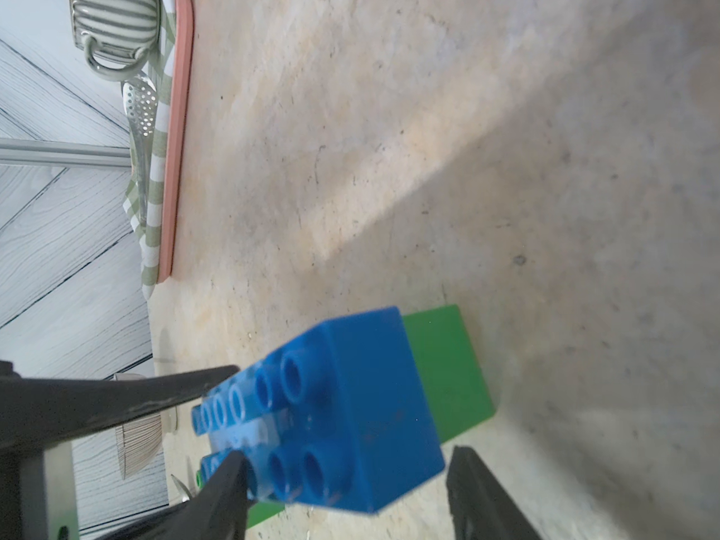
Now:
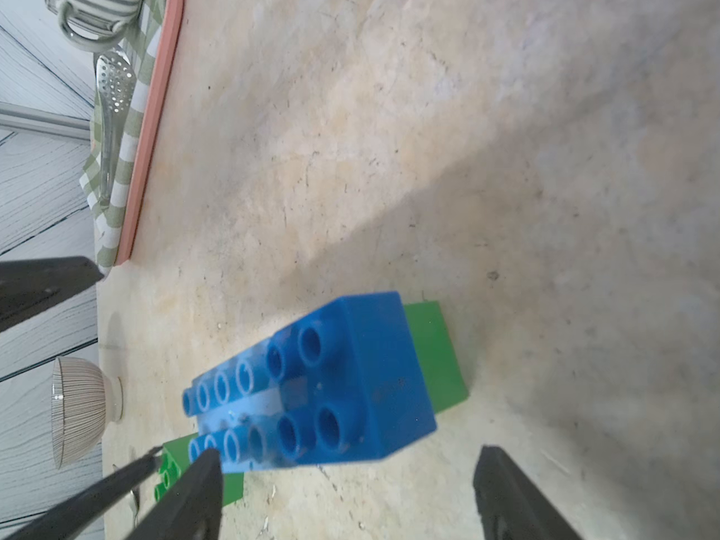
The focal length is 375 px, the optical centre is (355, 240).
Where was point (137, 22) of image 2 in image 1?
[157, 45]
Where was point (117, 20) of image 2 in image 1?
[138, 47]
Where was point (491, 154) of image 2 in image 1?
[505, 119]
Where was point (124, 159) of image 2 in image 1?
[154, 179]
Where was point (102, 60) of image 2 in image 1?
[128, 87]
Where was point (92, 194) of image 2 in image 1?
[135, 217]
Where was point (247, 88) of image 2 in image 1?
[255, 92]
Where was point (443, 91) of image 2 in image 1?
[446, 56]
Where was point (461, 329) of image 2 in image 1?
[488, 325]
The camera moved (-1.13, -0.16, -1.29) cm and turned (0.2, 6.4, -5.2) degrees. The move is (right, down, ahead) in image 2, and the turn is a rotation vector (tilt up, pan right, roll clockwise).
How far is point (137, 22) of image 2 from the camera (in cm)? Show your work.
In image 1: (157, 45)
Lens distortion: small, but non-square pixels can throw off triangulation
Estimated depth ≈ 39.2 cm
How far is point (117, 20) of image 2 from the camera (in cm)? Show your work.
In image 1: (138, 47)
Lens distortion: small, but non-square pixels can throw off triangulation
Estimated depth ≈ 38.0 cm
